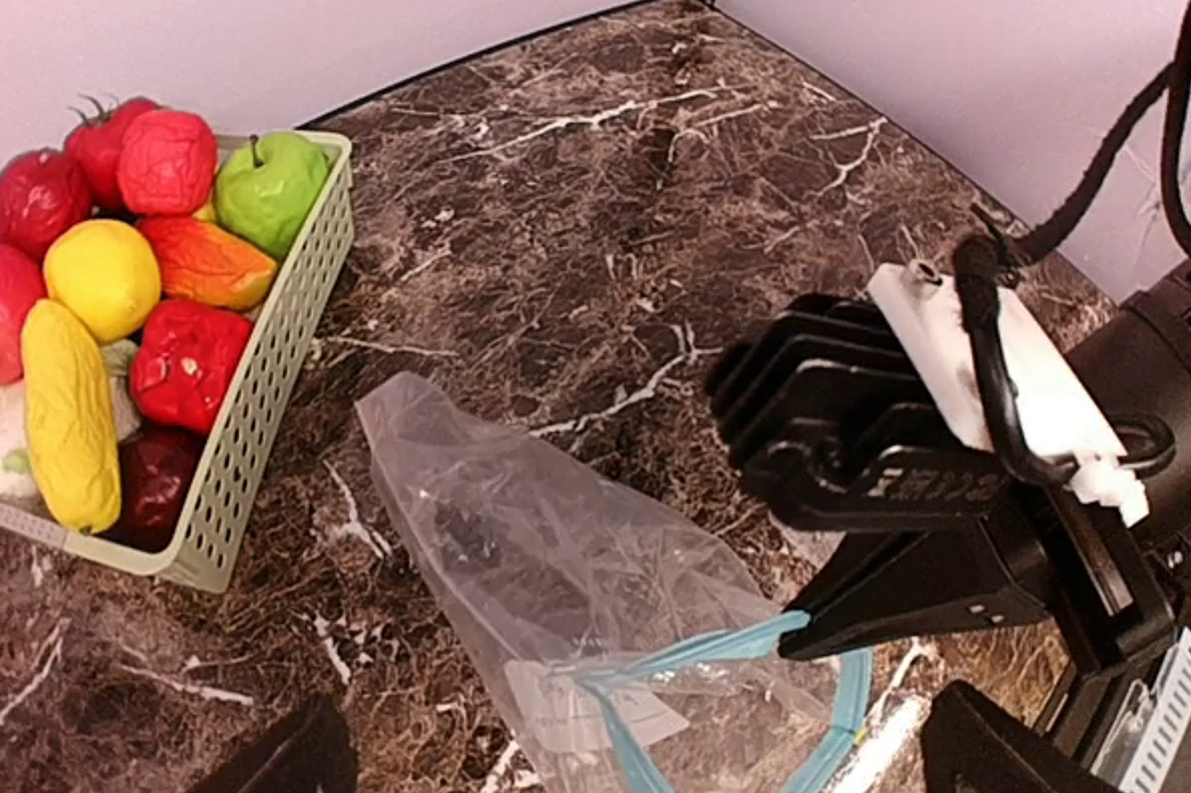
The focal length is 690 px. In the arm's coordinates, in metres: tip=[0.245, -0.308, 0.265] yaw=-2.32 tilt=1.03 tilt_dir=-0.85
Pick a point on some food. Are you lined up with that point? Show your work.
Food: pixel (121, 270)
Going straight down, the gripper lands at: (558, 772)
Gap right in the image ≈ -0.245 m
Gap up in the image ≈ 0.200 m
Image right, in the arm's axes = (cos(yaw), sin(yaw)) = (cos(-2.32), sin(-2.32)) = (-0.681, -0.732)
Image up, in the arm's axes = (-sin(yaw), cos(yaw)) = (0.732, -0.681)
Move = gap right × image right + gap up × image up = -0.245 × (-0.681, -0.732) + 0.200 × (0.732, -0.681) = (0.313, 0.043) m
Goal = tip + move = (0.245, -0.308) + (0.313, 0.043) = (0.558, -0.265) m
Length of the move = √(0.313² + 0.043²) = 0.316 m
Lined up (within 0.02 m)? 0.316 ≥ 0.02, so no
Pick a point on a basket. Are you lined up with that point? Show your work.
Basket: pixel (272, 410)
Going straight down, the gripper lands at: (558, 772)
Gap right in the image ≈ -0.174 m
Gap up in the image ≈ 0.180 m
Image right, in the arm's axes = (cos(yaw), sin(yaw)) = (cos(-2.32), sin(-2.32)) = (-0.681, -0.732)
Image up, in the arm's axes = (-sin(yaw), cos(yaw)) = (0.732, -0.681)
Move = gap right × image right + gap up × image up = -0.174 × (-0.681, -0.732) + 0.180 × (0.732, -0.681) = (0.250, 0.005) m
Goal = tip + move = (0.245, -0.308) + (0.250, 0.005) = (0.495, -0.303) m
Length of the move = √(0.250² + 0.005²) = 0.250 m
Lined up (within 0.02 m)? 0.250 ≥ 0.02, so no
